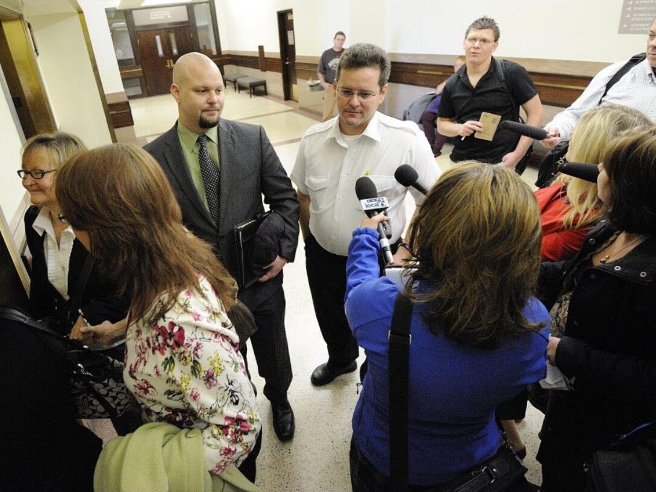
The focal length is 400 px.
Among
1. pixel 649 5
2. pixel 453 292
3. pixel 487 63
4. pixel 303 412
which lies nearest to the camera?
pixel 453 292

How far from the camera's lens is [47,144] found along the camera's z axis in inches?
59.0

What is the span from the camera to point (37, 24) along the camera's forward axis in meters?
4.81

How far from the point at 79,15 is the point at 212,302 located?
5.61 metres

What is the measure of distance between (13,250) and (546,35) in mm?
5422

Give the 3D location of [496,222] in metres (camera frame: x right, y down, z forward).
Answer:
(0.32, -0.04, 0.75)

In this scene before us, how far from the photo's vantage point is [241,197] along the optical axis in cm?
158

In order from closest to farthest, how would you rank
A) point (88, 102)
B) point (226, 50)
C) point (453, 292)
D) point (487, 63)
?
1. point (453, 292)
2. point (487, 63)
3. point (88, 102)
4. point (226, 50)

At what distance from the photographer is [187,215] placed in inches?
60.2

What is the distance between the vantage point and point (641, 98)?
6.95ft

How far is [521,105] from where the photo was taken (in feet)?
7.89

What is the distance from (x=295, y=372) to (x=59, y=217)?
1.39 meters

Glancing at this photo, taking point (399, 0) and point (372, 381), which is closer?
point (372, 381)

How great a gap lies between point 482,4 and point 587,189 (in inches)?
193

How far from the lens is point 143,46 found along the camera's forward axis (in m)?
13.1

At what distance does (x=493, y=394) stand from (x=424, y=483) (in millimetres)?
310

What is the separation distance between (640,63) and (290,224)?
211 centimetres

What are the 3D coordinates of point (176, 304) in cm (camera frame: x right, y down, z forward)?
(-32, 12, 87)

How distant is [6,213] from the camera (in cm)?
205

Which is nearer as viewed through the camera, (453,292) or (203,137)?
(453,292)

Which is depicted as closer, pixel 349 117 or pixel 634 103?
pixel 349 117

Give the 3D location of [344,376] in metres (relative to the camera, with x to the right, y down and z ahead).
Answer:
(0.09, 0.71, 2.20)

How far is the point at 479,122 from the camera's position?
226cm
